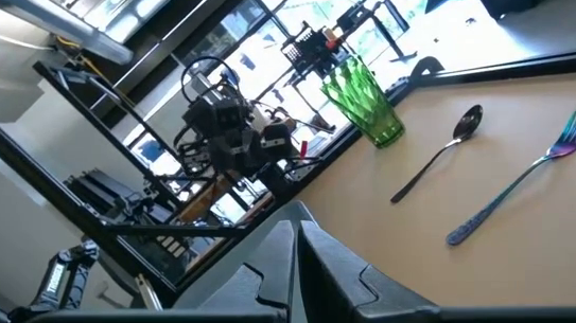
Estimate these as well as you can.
From the fingertips, the nearer of the fork and the spoon is the fork.
